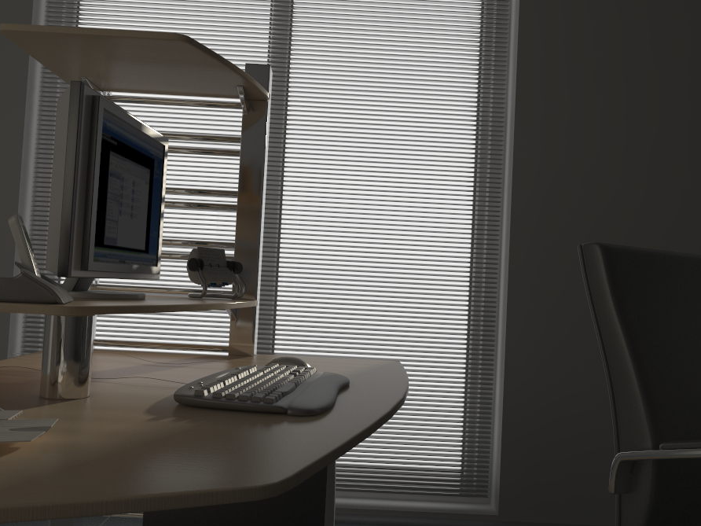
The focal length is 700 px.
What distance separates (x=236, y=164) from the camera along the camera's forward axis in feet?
9.50

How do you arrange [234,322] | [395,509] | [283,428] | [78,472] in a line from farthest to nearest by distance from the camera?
1. [395,509]
2. [234,322]
3. [283,428]
4. [78,472]

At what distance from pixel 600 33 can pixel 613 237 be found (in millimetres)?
848

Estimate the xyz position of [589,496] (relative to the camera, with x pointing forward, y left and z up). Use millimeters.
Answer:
(2835, -965, -941)

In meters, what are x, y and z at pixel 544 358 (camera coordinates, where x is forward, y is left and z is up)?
(2.84, -0.79, -0.39)

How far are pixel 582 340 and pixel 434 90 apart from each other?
120 centimetres

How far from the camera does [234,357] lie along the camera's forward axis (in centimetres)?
191

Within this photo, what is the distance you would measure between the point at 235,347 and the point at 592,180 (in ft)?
5.59

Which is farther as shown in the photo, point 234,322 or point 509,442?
point 509,442

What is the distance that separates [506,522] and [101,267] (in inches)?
81.4

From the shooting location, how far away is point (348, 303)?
290 centimetres

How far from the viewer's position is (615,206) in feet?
9.42

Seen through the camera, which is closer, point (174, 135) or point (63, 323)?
point (63, 323)

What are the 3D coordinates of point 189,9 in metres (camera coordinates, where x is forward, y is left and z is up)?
(2.91, 0.68, 1.06)

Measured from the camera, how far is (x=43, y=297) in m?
1.15

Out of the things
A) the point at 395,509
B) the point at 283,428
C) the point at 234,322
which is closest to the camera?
the point at 283,428

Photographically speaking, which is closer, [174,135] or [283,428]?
[283,428]

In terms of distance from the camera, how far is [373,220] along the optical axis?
3030 mm

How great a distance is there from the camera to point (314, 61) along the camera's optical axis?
2951 mm

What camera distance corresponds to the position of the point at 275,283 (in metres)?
3.00

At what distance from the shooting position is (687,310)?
52.9 inches

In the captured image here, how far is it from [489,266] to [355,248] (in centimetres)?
58

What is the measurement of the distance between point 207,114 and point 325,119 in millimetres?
507
